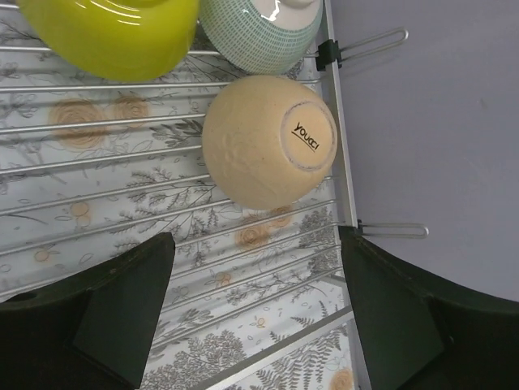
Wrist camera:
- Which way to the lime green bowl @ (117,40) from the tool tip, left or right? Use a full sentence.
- Compared with the jaws, the lime green bowl @ (117,40) is off to the left.
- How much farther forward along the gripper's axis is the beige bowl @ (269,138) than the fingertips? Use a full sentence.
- Looking down the gripper's axis, the fingertips are behind the beige bowl @ (269,138) by 0.084 m.
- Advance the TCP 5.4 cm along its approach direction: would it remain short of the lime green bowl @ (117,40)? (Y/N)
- Y
